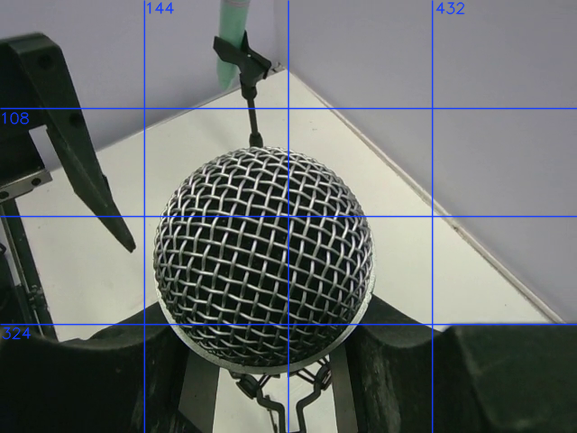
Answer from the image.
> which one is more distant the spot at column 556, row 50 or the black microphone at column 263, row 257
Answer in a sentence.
The spot at column 556, row 50, it's more distant.
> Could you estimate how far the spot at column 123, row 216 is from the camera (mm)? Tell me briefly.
711 millimeters, roughly.
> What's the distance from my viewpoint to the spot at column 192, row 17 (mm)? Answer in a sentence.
The depth is 760 millimeters.
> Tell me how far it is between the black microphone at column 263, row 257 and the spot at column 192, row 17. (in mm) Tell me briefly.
Best guess: 845 millimeters.
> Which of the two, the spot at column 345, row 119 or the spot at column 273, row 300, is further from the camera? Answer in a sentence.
The spot at column 345, row 119, it's more distant.
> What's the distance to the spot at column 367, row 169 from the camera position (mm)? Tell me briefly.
763 millimeters or so.
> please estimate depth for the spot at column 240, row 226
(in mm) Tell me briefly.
About 72 millimeters from the camera.
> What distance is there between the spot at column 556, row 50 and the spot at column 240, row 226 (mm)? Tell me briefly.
Approximately 509 millimeters.
